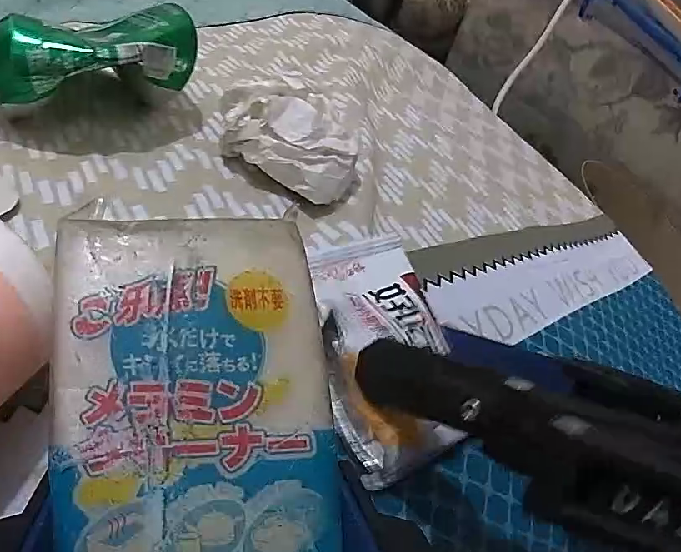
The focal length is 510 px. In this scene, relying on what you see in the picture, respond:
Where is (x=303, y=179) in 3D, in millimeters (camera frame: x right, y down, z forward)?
(-15, -44, 229)

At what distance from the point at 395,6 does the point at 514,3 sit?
164 mm

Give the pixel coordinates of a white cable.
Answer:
(543, 37)

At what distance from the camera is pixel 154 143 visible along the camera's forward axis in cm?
23.3

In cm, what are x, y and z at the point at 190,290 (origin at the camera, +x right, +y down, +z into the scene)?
(-3.2, 0.3, 10.5)

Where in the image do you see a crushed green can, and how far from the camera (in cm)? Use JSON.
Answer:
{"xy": [91, 52], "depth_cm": 18.8}

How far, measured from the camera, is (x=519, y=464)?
0.343 ft

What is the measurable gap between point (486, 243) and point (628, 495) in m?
0.213

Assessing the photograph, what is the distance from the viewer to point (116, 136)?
227 millimetres

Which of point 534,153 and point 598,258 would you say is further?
point 534,153

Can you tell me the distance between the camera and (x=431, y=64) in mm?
476

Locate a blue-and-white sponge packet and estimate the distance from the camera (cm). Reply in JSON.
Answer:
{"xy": [191, 376], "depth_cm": 9.8}

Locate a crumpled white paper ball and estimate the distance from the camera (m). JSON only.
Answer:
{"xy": [291, 143], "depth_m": 0.225}

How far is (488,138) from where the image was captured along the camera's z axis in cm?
40.9

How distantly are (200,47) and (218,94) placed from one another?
83 mm

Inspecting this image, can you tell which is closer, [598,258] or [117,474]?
[117,474]

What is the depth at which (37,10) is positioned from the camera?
1.045 feet

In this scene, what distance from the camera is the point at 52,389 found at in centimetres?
8.7

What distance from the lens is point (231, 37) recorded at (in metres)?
0.373

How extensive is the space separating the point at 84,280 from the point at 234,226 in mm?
37

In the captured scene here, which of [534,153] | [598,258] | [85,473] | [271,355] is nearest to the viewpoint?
[85,473]
